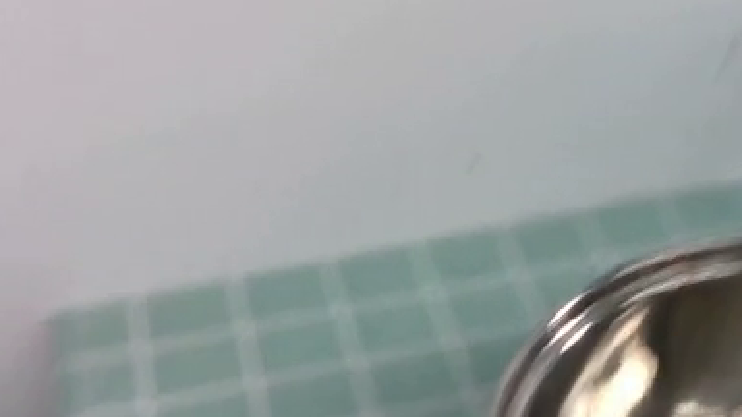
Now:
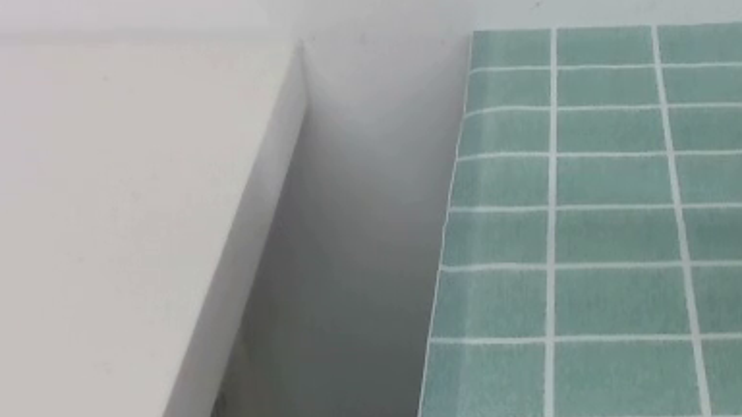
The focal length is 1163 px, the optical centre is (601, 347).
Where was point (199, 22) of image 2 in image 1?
out of view
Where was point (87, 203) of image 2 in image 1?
out of view
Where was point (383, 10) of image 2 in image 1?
out of view
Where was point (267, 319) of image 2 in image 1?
out of view
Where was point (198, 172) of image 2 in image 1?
out of view
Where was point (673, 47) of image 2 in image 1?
[251, 302]
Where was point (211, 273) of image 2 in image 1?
out of view
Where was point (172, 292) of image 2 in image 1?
out of view
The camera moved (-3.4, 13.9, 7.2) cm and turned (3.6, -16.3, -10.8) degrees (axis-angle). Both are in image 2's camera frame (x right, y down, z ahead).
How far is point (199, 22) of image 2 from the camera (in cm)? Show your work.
In image 1: out of view, so can't triangulate
Depth by eye: about 56.3 cm
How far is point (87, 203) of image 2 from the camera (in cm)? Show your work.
In image 1: out of view, so can't triangulate
Depth by eye: about 44.3 cm
